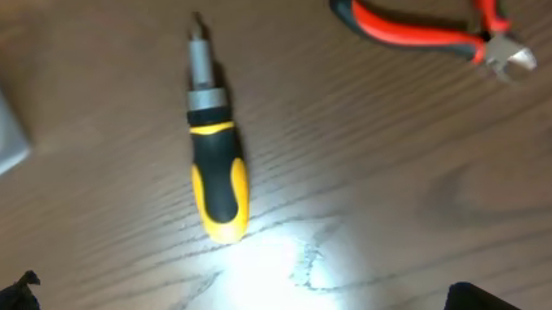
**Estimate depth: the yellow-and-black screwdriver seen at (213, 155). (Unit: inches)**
about 8.5 in

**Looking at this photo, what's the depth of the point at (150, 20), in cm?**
about 22.4 cm

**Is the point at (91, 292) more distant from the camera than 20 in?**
no

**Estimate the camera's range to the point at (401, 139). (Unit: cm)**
about 24.5 cm

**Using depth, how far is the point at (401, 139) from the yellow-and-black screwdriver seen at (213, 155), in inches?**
about 4.2 in

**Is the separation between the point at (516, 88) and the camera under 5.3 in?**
no

